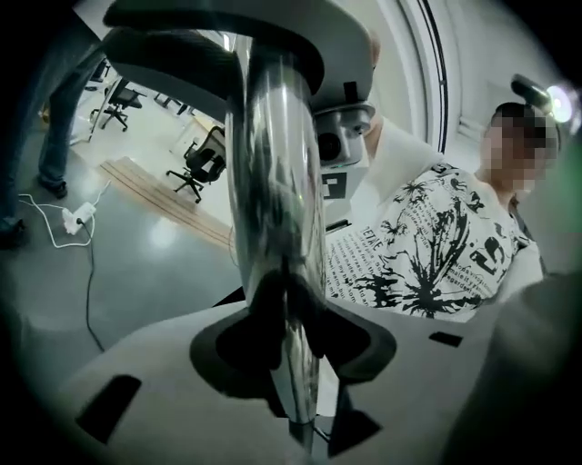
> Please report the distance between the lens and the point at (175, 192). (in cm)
Depth: 143.7 centimeters.
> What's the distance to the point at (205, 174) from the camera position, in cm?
I'd say 157.2 centimeters.
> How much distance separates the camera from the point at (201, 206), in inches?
Estimated at 69.8 inches.
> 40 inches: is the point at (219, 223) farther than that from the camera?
Yes
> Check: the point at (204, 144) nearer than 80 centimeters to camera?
No
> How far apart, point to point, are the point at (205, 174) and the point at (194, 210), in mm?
That's roughly 494 millimeters.
